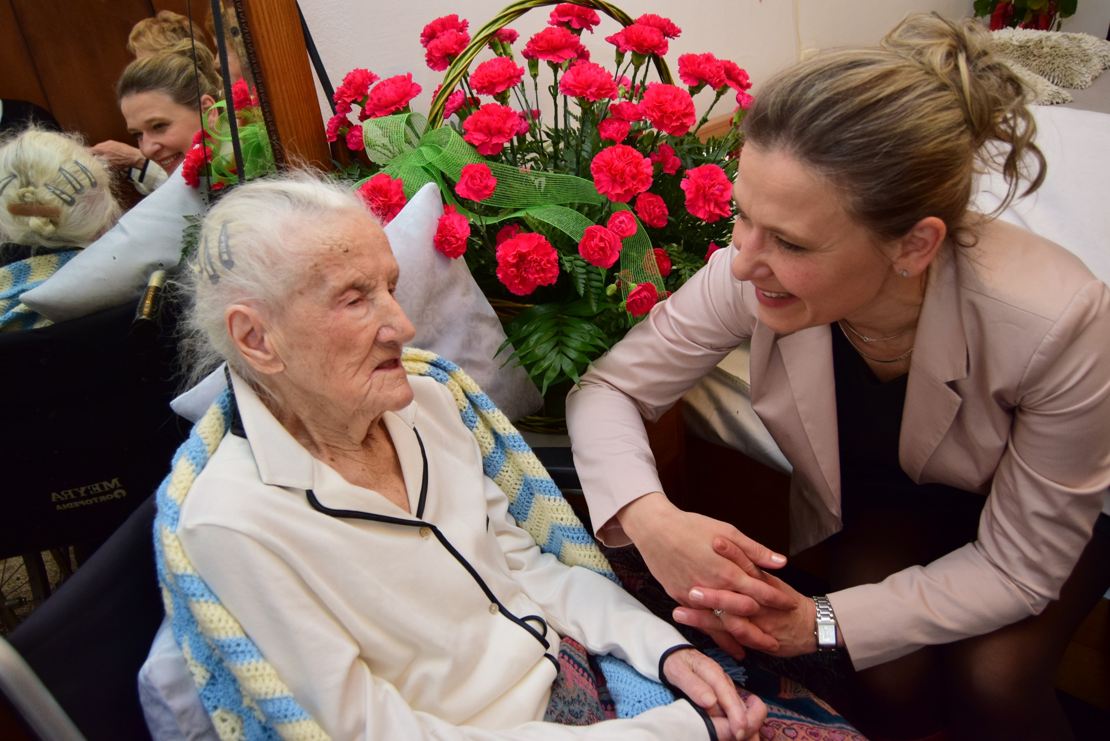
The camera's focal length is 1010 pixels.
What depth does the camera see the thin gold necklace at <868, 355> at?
The camera is 107.2 centimetres from the thin gold necklace at <868, 355>.

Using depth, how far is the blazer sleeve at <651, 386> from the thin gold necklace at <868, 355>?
Somewhere around 23.4 centimetres.

